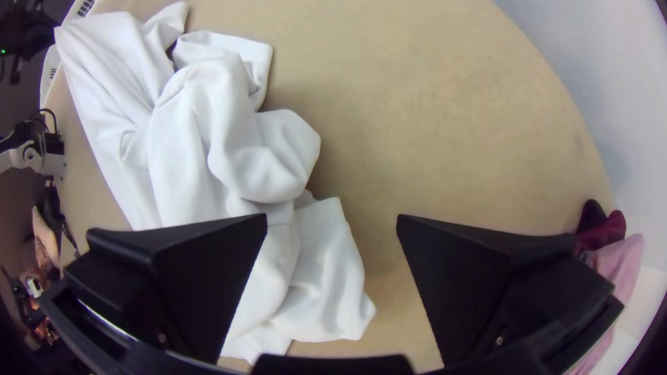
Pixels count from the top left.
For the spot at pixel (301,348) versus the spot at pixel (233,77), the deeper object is the spot at pixel (301,348).
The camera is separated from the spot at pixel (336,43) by 8 inches.
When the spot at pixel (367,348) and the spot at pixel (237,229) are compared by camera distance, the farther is the spot at pixel (367,348).
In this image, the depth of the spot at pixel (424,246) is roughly 3 inches.
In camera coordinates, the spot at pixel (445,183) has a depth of 8 inches.
